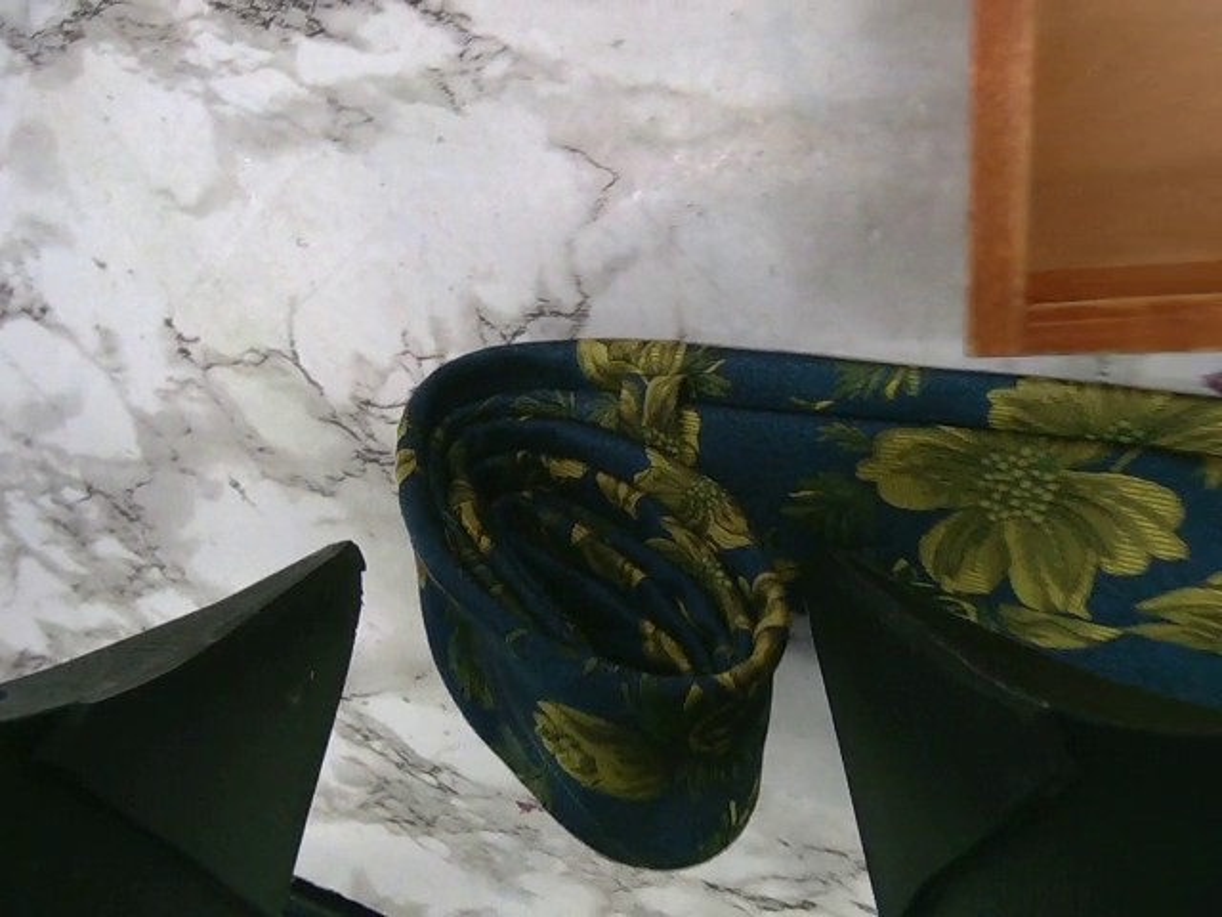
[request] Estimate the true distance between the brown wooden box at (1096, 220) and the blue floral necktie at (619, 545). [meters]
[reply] 0.101 metres.
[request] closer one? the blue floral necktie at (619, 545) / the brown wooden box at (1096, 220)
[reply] The brown wooden box.
